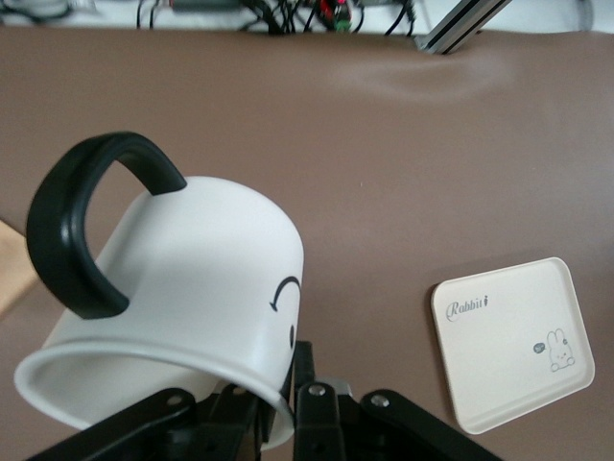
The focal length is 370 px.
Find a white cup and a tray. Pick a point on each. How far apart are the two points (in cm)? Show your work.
White cup: pixel (203, 256), depth: about 13.4 cm
Tray: pixel (514, 345), depth: about 58.8 cm
Gap across the image: about 40.1 cm
Depth gap = 58.8 - 13.4 = 45.4 cm
Total distance = sqrt(gap across the image^2 + depth gap^2) = sqrt(40.1^2 + 45.4^2) = 60.6 cm
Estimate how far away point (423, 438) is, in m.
0.09
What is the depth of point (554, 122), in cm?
71.9
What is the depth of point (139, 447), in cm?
9.6
